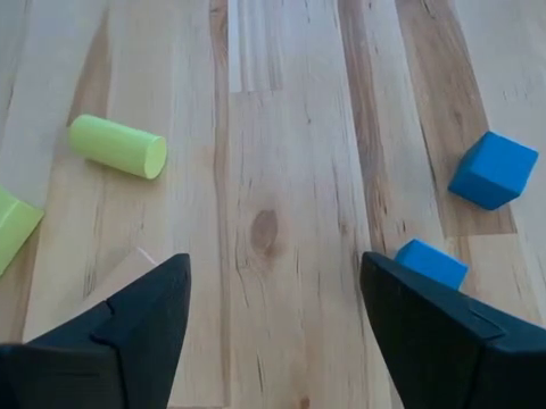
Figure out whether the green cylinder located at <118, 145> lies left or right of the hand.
Left

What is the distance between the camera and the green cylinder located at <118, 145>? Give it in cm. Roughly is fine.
24 centimeters

